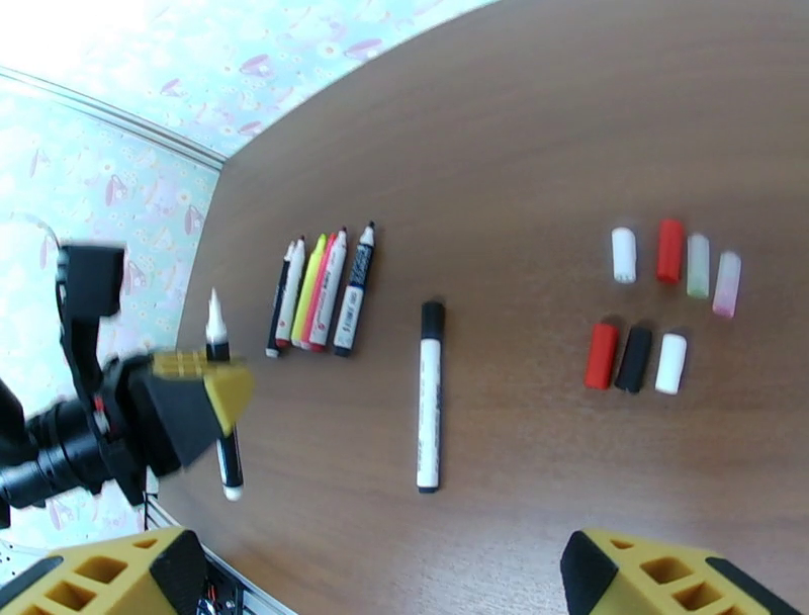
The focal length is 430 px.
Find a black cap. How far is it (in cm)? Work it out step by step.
Pixel: (434, 311)
Edge pixels: (432, 338), (433, 300)
Apparent span = sqrt((433 - 432)^2 + (338 - 300)^2) = 38 px
Actual span: about 2.9 cm
Distance = focal length * actual span / apparent span = 430 * 2.9 / 38 = 32.8 cm
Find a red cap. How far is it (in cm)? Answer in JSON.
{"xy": [672, 234], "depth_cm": 21.2}
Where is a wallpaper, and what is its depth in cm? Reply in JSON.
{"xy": [96, 184], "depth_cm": 63.5}
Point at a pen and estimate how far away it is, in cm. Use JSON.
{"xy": [217, 349], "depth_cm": 24.2}
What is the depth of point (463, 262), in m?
0.332
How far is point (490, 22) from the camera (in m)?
0.375
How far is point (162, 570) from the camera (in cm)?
6.6
